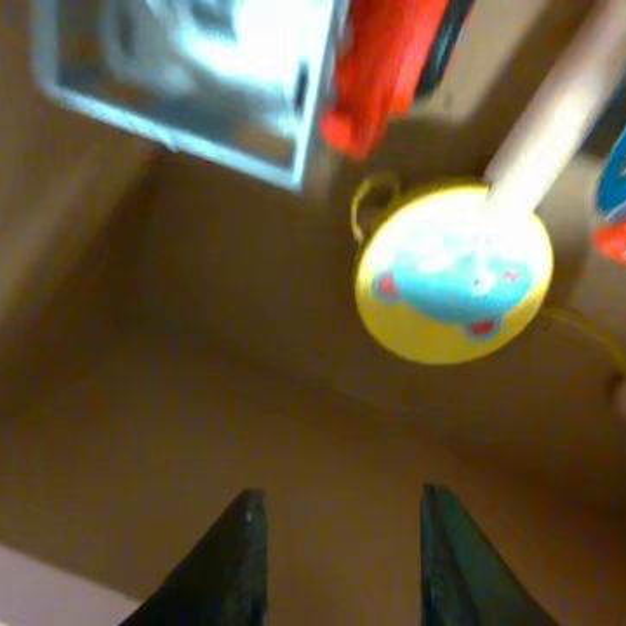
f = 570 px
Would a 7 cm slot accommodate the yellow round toy widthwise? True or false?
Answer:
True
I want to know how far the yellow round toy is from the camera.
Answer:
~13.8 cm
